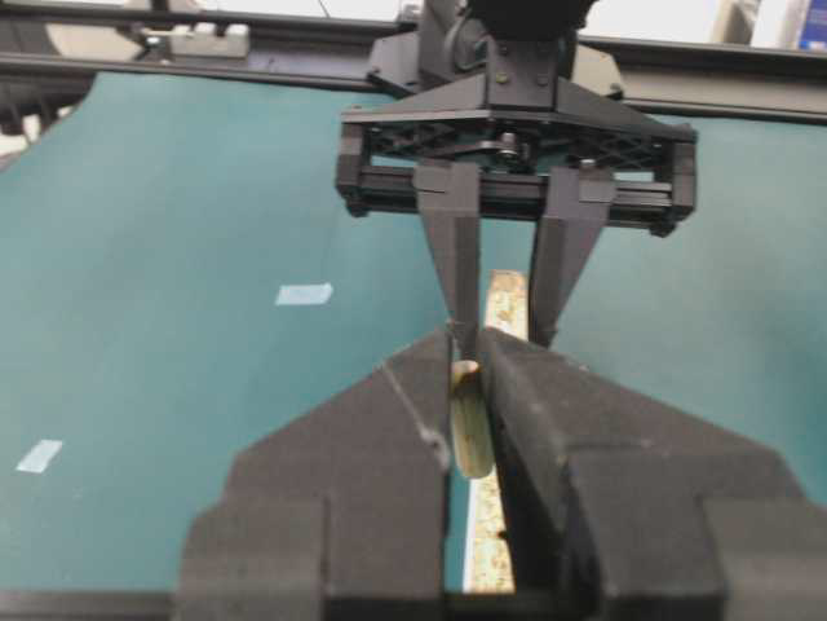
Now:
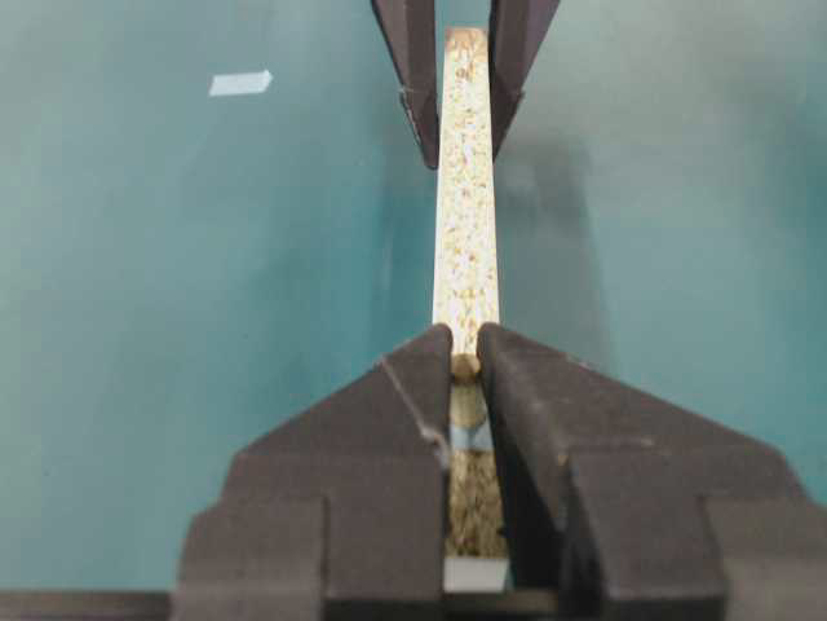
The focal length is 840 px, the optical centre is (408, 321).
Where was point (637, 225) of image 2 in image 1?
hidden
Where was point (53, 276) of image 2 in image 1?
[162, 550]
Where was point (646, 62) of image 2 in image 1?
[689, 396]
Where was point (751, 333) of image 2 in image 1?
out of view
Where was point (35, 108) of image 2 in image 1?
[165, 402]
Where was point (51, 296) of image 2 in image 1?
[157, 569]
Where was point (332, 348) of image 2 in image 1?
out of view
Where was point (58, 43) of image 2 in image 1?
[190, 348]
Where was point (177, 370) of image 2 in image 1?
out of view
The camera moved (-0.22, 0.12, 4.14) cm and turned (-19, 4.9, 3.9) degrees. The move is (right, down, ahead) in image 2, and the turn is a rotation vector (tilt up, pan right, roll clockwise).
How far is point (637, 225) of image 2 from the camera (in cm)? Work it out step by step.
Same point in image 1: hidden, so can't triangulate
Depth ≈ 24.7 cm
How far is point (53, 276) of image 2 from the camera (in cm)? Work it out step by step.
Same point in image 1: (162, 550)
Lens distortion: small
With the camera's turn undone = (162, 550) rotated by (19, -4.9, -3.9) degrees = (99, 287)
Shift in x = 99 - 53 = 46 px
Pixels from centre = 99 - 408 = -309 px
Depth = (focal length * move right - pixels from centre * move ahead) / shift = (840 * (-0.22) - (-309) * 4.14) / 46 = (-184.8 - (-1279.26)) / 46 = 1094.46 / 46 = 23.8 cm
